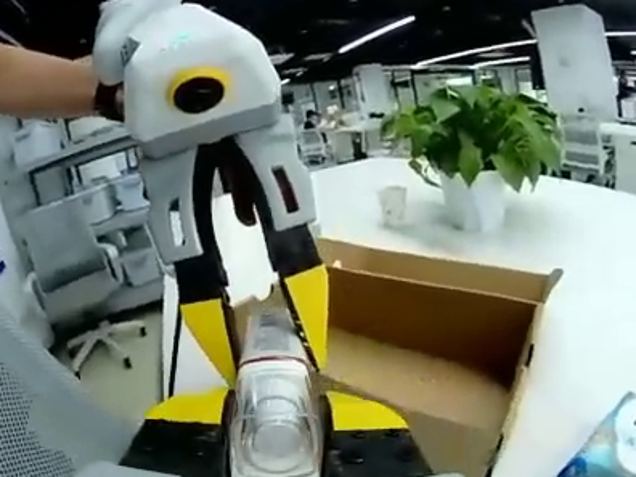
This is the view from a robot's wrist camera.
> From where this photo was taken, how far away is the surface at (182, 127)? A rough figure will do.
Roughly 14 cm.
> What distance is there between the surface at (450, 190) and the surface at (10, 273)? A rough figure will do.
Estimated: 213 cm.
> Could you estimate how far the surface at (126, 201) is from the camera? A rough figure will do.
About 207 cm.
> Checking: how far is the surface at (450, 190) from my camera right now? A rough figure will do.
66 cm or so.
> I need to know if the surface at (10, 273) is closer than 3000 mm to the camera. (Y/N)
Y
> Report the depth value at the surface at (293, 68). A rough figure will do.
Close to 539 cm.
